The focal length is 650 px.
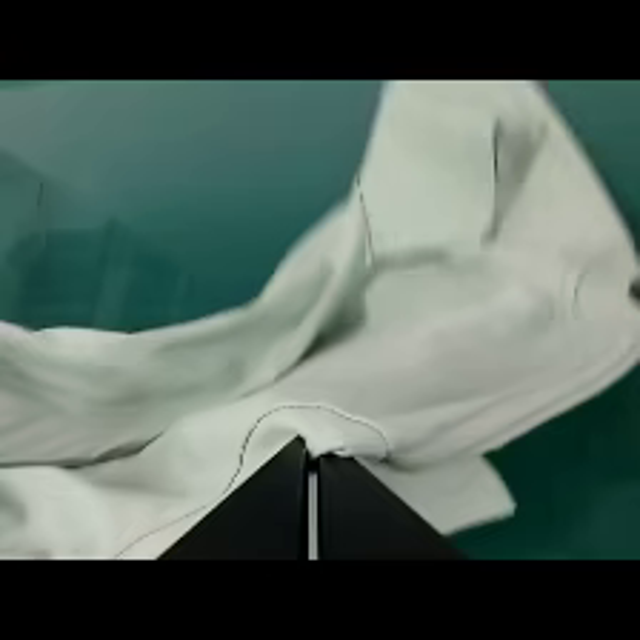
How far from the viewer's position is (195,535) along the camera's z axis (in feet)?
0.37

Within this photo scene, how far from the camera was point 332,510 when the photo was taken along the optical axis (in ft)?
0.40

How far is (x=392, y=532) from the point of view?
4.38 inches

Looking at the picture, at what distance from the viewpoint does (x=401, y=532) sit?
0.11m

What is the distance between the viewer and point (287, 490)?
132mm

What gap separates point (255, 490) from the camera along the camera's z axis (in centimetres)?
13.1

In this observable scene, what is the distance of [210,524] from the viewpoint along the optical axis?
11.6 centimetres
